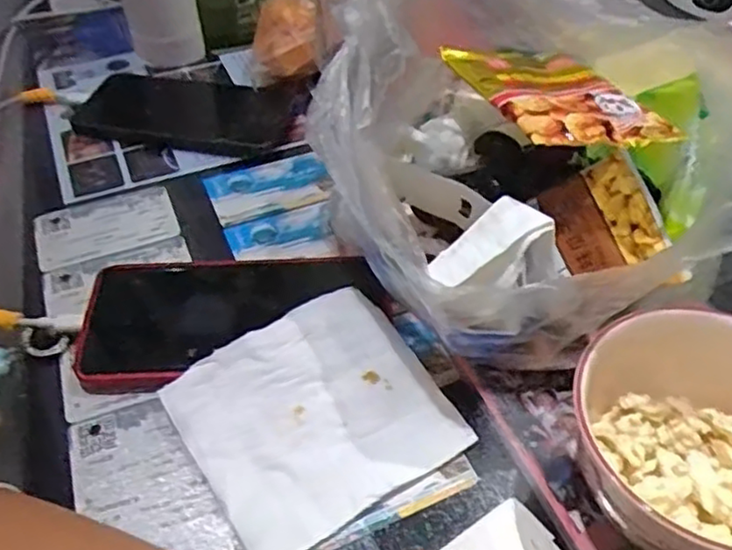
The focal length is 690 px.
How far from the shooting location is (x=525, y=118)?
0.328m

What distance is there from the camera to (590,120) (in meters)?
0.332

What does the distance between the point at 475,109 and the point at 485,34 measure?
0.144 feet

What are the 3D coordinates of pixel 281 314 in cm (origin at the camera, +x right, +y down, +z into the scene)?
(-4.5, 2.1, 37.2)

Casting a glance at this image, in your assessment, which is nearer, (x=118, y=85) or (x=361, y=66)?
(x=361, y=66)

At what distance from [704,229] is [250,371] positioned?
8.75 inches

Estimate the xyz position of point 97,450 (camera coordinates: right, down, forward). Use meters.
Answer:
(-0.133, 0.087, 0.342)

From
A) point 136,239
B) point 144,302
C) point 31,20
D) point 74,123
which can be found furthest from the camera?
point 31,20

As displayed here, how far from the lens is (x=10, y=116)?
0.584 metres

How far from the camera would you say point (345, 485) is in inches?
12.97

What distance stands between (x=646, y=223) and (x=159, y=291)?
0.267 meters

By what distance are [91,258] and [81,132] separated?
0.155 meters

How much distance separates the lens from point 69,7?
72.0 cm

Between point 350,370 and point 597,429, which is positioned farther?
point 350,370

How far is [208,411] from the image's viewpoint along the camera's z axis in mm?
345

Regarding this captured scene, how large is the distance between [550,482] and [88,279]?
0.288m

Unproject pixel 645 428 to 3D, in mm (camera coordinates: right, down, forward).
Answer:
(133, 73, 327)

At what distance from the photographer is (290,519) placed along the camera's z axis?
31.9 centimetres

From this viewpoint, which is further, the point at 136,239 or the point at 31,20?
the point at 31,20

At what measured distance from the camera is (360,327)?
37.0cm

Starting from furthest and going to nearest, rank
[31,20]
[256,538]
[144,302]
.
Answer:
[31,20]
[144,302]
[256,538]

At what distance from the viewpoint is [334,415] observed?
34.9 cm

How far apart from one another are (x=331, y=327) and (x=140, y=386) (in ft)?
0.343
